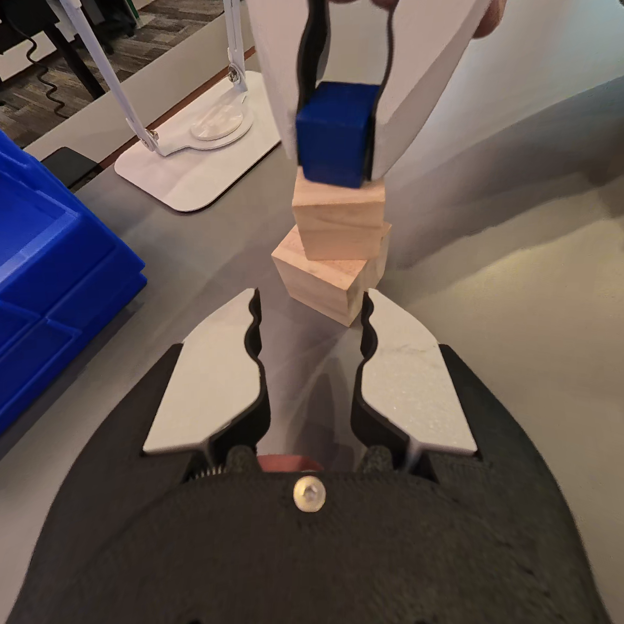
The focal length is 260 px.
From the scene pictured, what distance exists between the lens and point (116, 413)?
67 mm

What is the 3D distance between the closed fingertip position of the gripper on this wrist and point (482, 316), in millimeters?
112

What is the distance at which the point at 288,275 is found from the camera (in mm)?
161

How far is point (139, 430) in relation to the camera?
2.49 inches

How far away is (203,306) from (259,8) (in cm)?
16.6

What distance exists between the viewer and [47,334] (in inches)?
6.39

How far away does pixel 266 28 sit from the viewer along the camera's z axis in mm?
88

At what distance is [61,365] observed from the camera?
190mm

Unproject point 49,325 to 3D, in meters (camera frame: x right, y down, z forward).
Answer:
(-0.161, 0.008, 0.161)

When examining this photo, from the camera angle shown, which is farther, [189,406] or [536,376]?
[536,376]

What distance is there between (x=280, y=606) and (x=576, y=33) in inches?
20.14

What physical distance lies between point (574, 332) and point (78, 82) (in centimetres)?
403.9

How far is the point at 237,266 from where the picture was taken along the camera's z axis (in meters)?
0.22

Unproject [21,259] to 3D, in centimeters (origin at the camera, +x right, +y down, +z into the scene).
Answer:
(-15.7, -2.8, 14.1)

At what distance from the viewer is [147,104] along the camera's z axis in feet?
1.21

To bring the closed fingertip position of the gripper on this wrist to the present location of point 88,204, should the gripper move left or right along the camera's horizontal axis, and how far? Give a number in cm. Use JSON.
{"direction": "left", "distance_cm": 24.4}

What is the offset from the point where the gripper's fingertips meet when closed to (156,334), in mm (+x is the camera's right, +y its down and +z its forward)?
(-119, 27, 57)

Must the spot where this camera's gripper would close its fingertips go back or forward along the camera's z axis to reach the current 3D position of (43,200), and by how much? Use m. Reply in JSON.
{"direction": "forward", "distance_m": 0.053}

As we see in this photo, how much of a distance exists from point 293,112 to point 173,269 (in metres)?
0.18

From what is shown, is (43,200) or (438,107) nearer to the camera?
(43,200)

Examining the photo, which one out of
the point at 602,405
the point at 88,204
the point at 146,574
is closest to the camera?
the point at 146,574

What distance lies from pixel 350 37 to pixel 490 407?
49.9 cm

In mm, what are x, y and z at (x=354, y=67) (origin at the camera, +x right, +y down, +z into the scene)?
(53, -304, 325)

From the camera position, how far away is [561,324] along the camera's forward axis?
0.517 feet

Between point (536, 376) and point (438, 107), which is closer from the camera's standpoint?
point (536, 376)

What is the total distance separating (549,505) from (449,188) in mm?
228

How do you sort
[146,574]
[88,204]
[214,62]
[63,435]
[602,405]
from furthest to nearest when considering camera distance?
[214,62], [88,204], [63,435], [602,405], [146,574]
